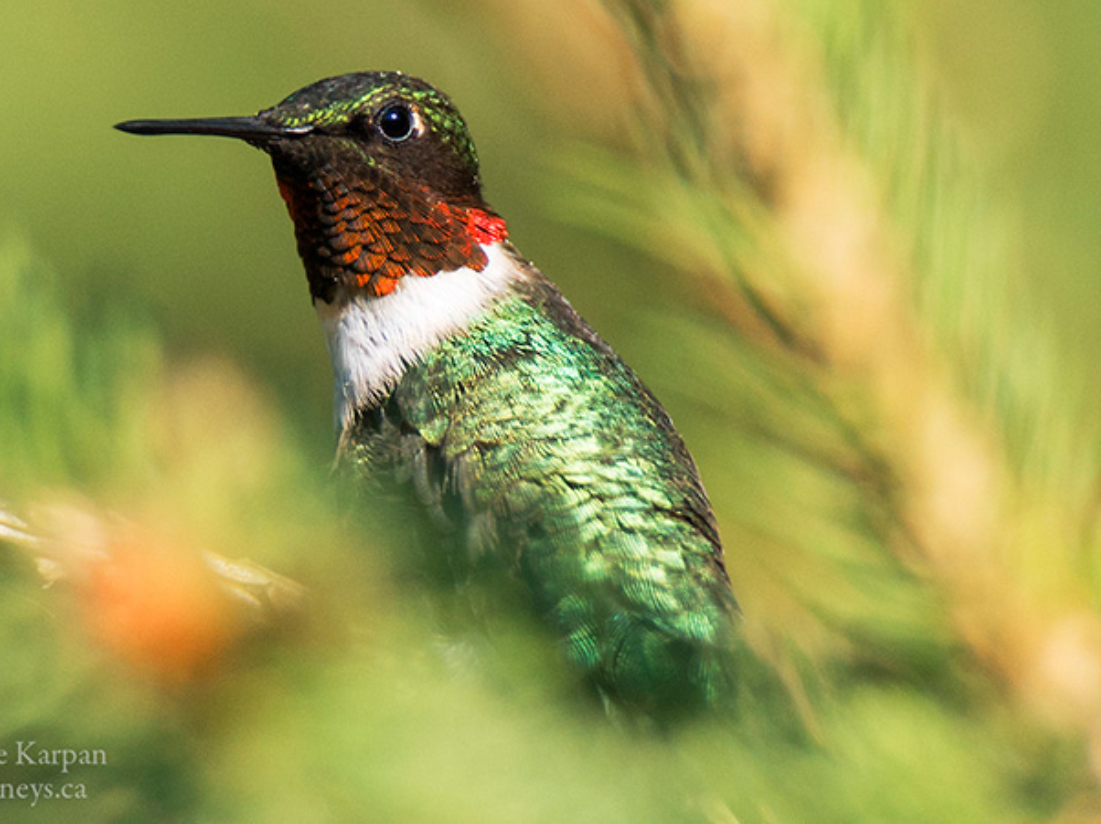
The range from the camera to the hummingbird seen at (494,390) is one hundred fifty-six millimetres.
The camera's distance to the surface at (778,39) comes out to one hundred ten millimetres.
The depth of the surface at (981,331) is one hundred eleven millimetres.
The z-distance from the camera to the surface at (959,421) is one hundred eleven millimetres.
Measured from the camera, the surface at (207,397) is one hundred nineteen millimetres away.
